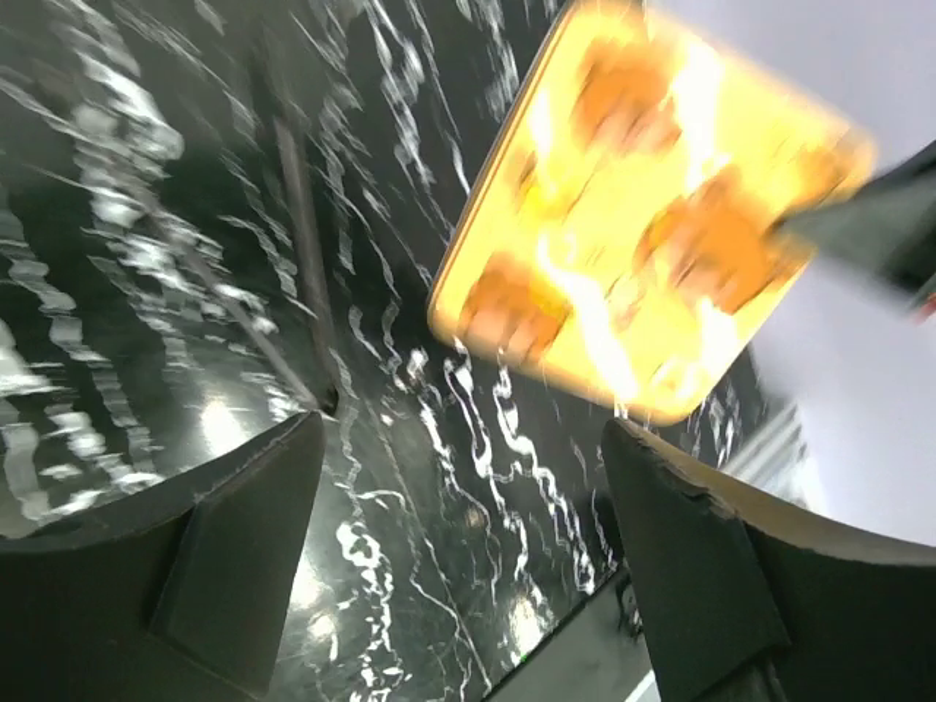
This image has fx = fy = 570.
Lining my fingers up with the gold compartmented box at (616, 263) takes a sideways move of 8.1 centimetres to the right.
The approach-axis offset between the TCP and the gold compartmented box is 16.0 centimetres.
